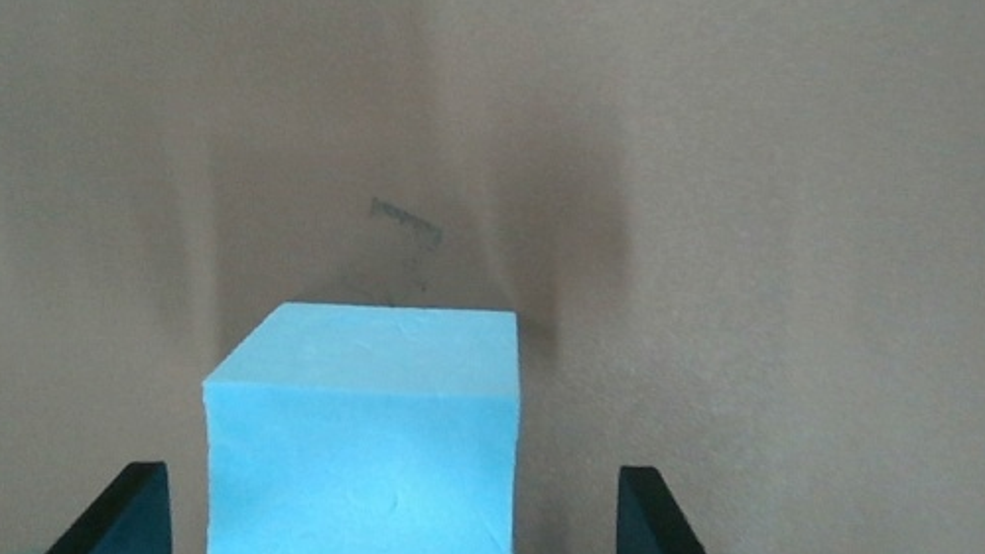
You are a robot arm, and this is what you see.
**how much sideways and how much vertical for the gripper to target the light blue block located at (x=363, y=424)
Use cm. Answer in a sentence.**
Relative to where the gripper currently aims, the light blue block located at (x=363, y=424) lies 0.3 cm left and 2.9 cm up.

**what depth is the light blue block located at (x=363, y=424) at
Use cm. Answer in a sentence.**
Looking through the camera, the light blue block located at (x=363, y=424) is about 13.6 cm away.

